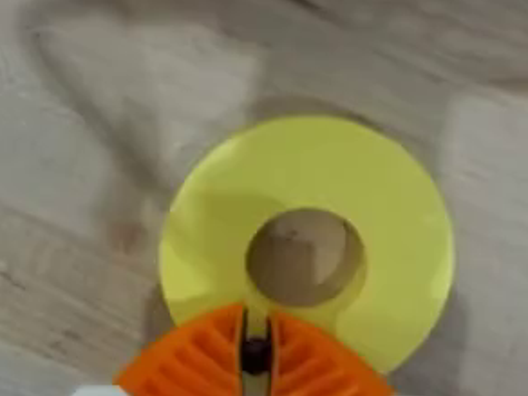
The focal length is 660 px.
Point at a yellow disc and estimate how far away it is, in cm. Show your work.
Position in the image: (306, 161)
Edges: (176, 200), (452, 266)
Span in the image = √((452 - 176)² + (266 - 200)²) = 284 px
Actual span ≈ 8.6 cm
Depth = focal length · actual span / span in the image = 660 · 8.6 / 284 = 20.0 cm
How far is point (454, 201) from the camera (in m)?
0.211
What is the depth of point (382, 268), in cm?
20.2
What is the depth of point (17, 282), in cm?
22.1
